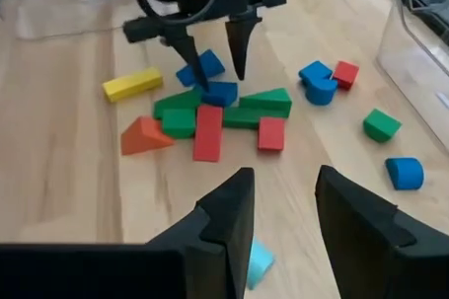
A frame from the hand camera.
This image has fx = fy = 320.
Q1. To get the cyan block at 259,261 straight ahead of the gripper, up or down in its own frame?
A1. down

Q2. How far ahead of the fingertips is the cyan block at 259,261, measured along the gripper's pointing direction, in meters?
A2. ~0.126 m

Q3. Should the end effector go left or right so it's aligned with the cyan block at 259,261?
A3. left

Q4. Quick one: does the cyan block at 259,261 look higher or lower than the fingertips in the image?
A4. lower

